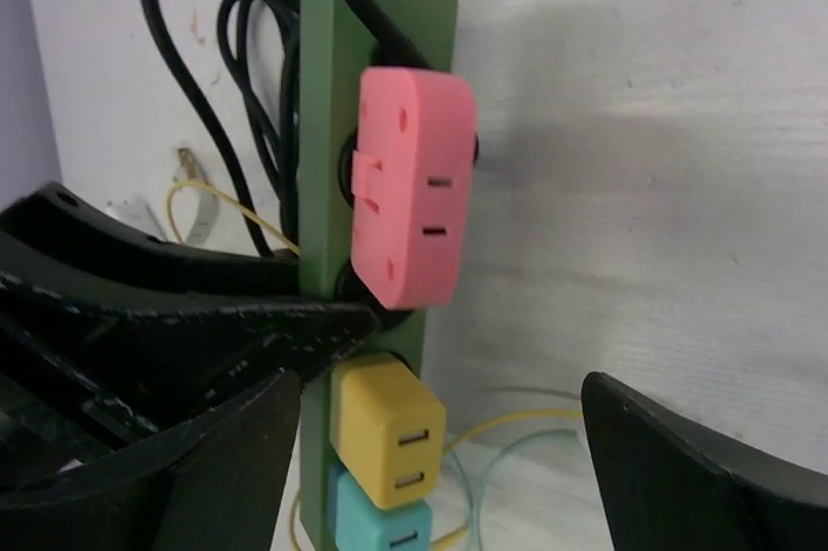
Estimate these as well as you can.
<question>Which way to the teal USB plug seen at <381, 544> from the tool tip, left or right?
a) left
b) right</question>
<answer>a) left</answer>
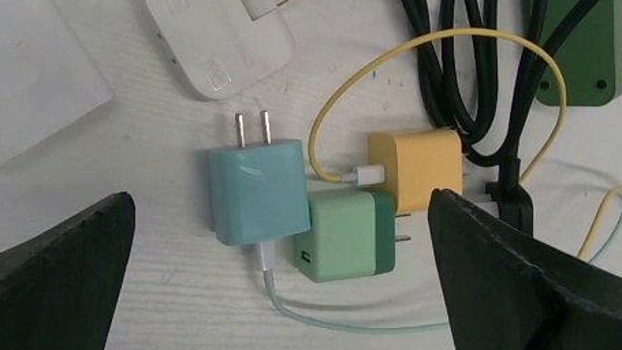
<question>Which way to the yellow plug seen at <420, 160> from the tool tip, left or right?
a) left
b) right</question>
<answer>b) right</answer>
